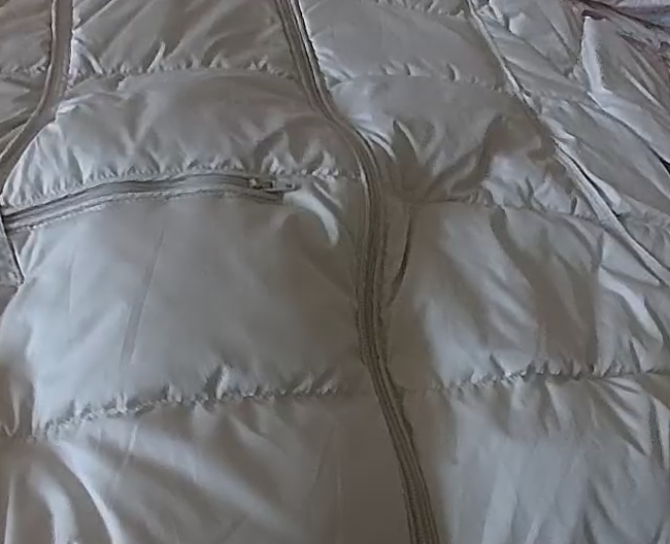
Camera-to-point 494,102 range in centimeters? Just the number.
38.2

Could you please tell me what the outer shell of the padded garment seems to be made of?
Thin, smooth synthetic fabric

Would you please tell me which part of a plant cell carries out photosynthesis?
Photosynthesis is carried out in the chloroplasts.

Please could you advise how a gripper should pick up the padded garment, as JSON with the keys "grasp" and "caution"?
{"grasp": "pinch a fold of the fabric firmly and lift slowly", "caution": "avoid snagging or pulling on the zips"}

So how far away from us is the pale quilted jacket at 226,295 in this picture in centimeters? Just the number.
23.6

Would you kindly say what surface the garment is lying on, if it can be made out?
The garment fills nearly the whole view, so the surface beneath it can't be made out.

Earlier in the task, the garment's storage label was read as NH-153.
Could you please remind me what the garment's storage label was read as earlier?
The storage label was read as NH-153.

